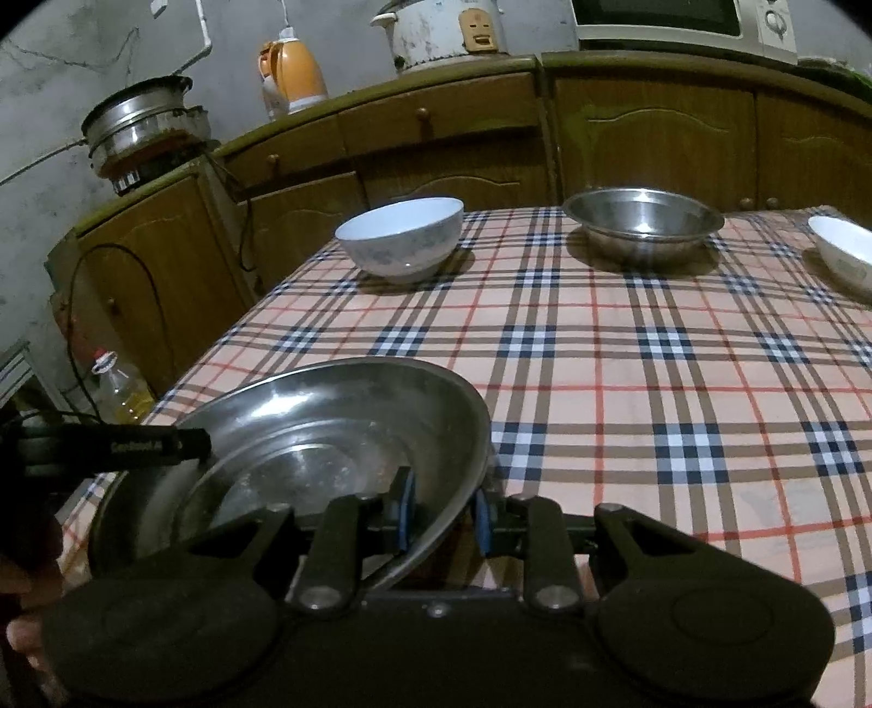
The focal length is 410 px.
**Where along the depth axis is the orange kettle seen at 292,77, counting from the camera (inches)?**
Depth: 27.9 in.

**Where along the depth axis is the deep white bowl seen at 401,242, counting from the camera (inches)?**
Depth: 13.0 in.

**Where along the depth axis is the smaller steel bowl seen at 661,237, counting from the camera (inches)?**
Depth: 11.5 in.

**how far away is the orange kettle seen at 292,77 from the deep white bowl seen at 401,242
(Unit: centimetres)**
Around 77.0 cm.

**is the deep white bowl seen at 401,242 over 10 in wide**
no

